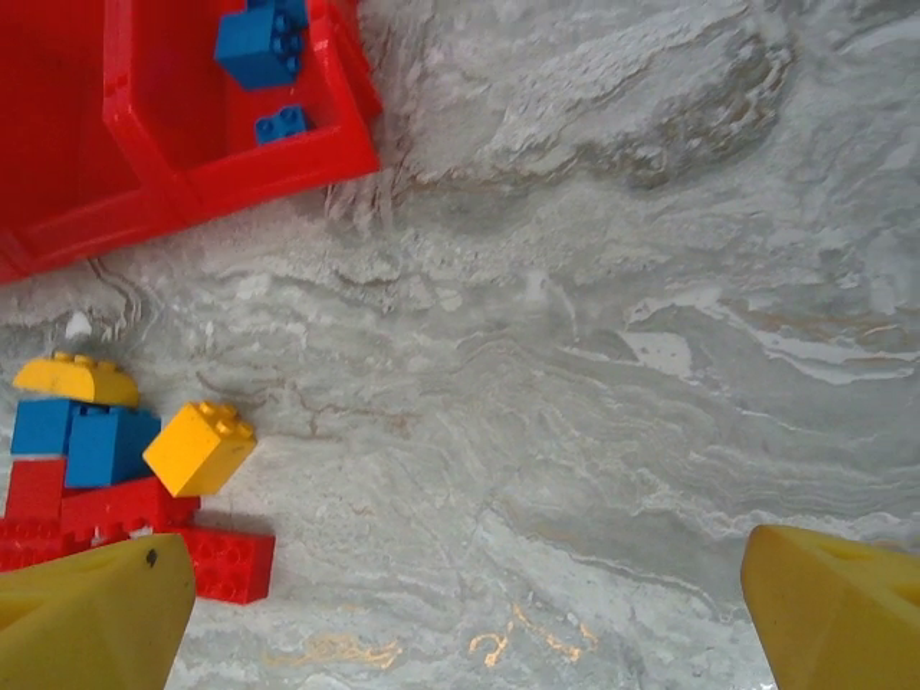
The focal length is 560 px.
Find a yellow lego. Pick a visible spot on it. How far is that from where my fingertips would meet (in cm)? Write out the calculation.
Where the fingertips would meet: at (468, 558), depth ≈ 9.3 cm
Yellow lego: at (199, 449), depth ≈ 28.6 cm
Forward = object depth − fingertip depth = 28.6 − 9.3 = 19.3 cm
Right of the fingertips ≈ -13.6 cm
Down from the fingertips ≈ 1.8 cm
Total distance = √(forward² + right² + down²) = √(19.3² + (-13.6)² + 1.8²) = 23.7 cm
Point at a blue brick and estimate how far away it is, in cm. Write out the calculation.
Pixel: (109, 439)
Opposite edges: (112, 407), (112, 483)
Size in the image = 483 − 407 = 76 px
Real size ≈ 4.3 cm
Depth = focal length × real size / size in the image = 560 × 4.3 / 76 = 31.7 cm
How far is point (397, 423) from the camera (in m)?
0.29
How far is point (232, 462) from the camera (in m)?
0.30
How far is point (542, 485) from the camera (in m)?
0.27
